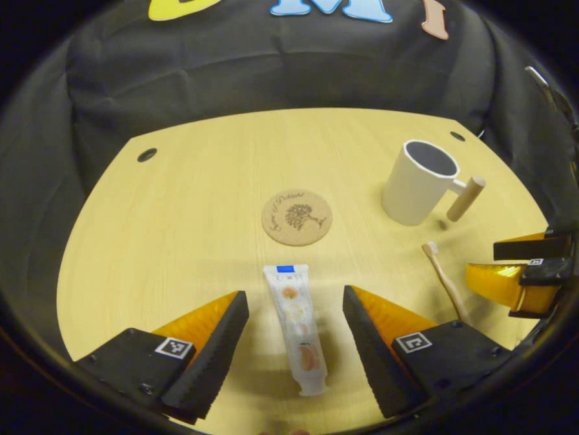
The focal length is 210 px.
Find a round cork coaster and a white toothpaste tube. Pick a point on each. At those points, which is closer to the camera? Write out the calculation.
Round cork coaster: at (297, 217), depth ≈ 28.7 cm
White toothpaste tube: at (286, 277), depth ≈ 20.7 cm
Compare the depths: 20.7 < 28.7
Closer to the camera: white toothpaste tube
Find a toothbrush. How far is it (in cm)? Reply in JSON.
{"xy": [429, 248], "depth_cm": 23.9}
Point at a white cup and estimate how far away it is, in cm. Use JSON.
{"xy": [415, 177], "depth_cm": 21.3}
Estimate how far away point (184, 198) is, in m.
0.320
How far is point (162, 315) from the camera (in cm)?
18.3
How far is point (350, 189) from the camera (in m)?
0.330
